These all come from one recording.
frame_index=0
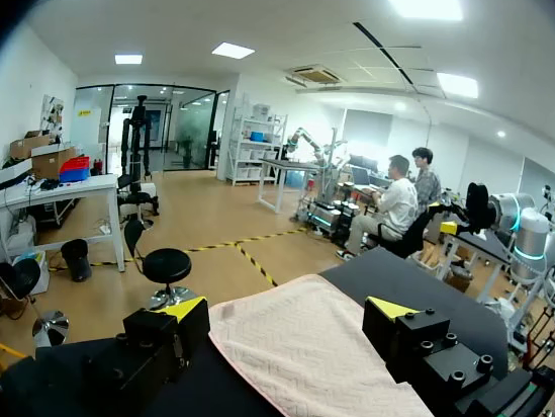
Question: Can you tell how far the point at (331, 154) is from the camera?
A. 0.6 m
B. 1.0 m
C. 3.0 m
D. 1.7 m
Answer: C

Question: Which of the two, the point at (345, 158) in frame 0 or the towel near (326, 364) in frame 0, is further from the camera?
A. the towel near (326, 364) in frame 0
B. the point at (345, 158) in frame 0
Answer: B

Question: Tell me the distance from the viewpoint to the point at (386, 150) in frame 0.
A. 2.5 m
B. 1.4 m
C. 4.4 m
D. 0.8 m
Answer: C

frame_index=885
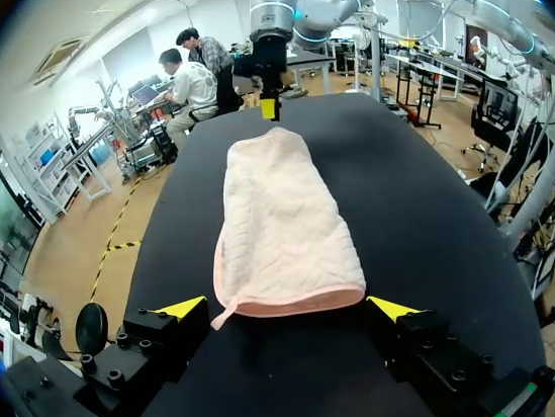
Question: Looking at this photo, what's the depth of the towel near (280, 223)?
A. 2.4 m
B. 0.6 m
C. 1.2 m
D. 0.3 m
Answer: D

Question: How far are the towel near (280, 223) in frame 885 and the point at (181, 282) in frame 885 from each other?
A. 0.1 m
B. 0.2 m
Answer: B

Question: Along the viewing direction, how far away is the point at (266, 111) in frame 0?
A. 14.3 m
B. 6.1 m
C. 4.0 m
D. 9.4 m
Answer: C

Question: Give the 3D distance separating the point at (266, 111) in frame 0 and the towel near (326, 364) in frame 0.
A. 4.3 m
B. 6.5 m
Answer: A

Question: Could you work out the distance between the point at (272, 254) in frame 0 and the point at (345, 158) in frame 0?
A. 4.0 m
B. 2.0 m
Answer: B

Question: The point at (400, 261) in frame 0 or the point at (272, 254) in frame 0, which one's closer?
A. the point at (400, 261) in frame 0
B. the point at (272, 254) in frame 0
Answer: A

